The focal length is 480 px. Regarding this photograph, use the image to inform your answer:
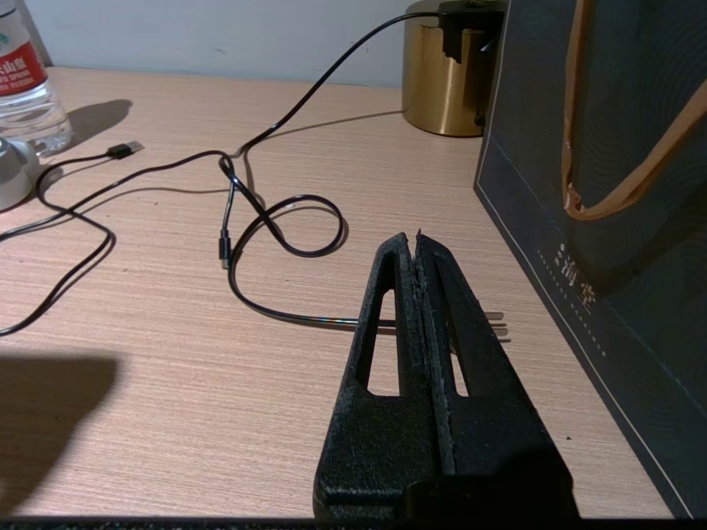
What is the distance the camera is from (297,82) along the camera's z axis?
60.3 cm

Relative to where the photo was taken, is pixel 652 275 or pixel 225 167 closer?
pixel 652 275

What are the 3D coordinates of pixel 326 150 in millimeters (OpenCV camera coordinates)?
(-27, -115, 479)

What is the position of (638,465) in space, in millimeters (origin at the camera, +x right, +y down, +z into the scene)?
(150, 106, 243)

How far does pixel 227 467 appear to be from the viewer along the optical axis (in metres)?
0.248

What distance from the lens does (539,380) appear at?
0.930 ft

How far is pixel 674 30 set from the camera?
7.09 inches

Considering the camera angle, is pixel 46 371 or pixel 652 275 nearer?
pixel 652 275

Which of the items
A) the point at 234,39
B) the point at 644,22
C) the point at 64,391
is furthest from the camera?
the point at 234,39

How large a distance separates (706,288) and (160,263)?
338mm

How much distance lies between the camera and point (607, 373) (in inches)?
10.38

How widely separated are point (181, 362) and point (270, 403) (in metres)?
0.065

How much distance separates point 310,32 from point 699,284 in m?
0.512

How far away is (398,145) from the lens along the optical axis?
1.590 feet

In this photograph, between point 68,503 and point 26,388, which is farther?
point 26,388

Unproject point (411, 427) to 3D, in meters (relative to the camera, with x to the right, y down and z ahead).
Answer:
(0.009, 0.026, 0.075)

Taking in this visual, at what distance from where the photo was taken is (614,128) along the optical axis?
22.3cm

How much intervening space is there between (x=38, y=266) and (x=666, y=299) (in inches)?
16.08

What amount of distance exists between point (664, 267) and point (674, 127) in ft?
0.266

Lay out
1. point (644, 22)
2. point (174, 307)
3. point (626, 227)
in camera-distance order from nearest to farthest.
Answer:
point (644, 22), point (626, 227), point (174, 307)

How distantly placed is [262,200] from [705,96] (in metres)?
0.337

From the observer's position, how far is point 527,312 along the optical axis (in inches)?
12.77

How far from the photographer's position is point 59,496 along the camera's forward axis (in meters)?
0.239
